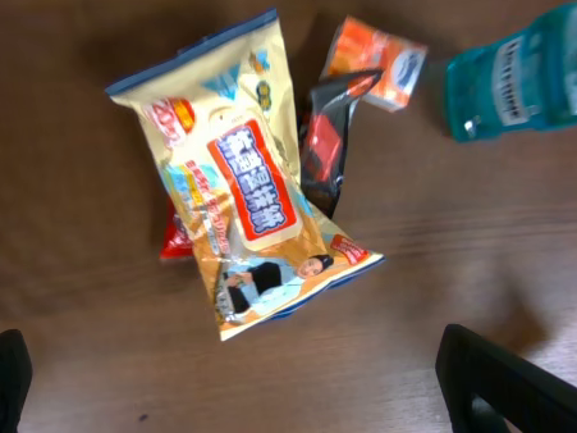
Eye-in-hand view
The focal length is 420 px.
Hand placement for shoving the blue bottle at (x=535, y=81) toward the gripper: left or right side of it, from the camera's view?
Right.
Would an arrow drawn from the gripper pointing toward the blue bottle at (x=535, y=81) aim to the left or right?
Right.
